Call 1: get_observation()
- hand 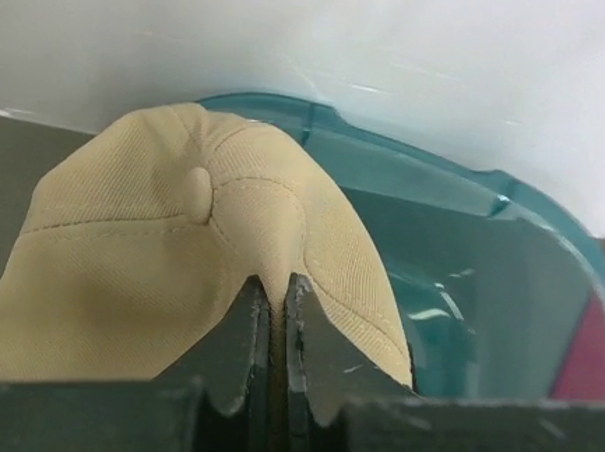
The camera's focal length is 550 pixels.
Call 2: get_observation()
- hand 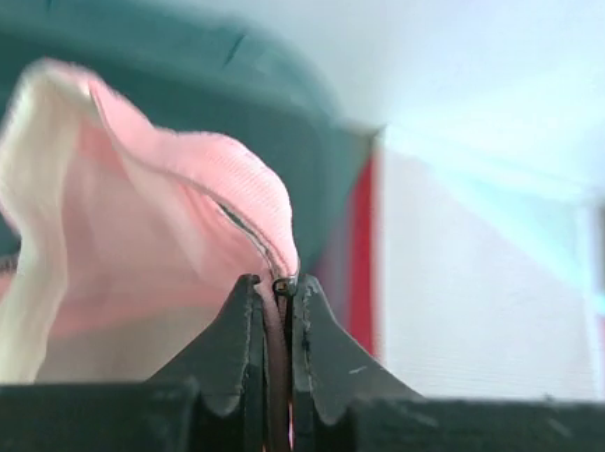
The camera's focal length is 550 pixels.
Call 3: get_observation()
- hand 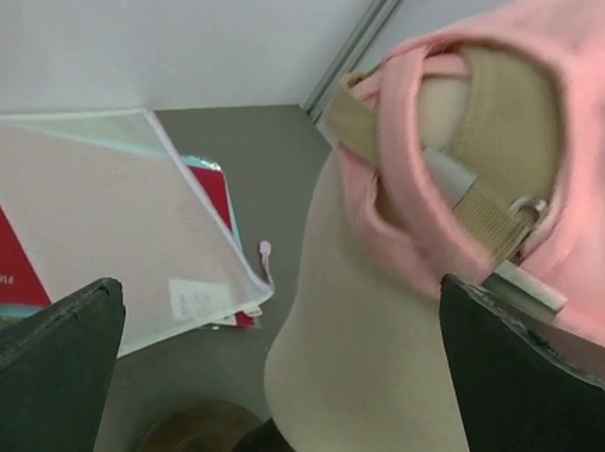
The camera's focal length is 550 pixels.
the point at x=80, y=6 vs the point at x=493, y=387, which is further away point at x=80, y=6
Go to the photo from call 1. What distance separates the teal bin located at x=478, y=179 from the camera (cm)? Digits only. 26
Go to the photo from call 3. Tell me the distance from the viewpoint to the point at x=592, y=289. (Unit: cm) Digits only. 16
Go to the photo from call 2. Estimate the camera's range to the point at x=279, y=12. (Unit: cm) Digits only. 31
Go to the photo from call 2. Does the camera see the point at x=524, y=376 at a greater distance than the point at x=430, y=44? Yes
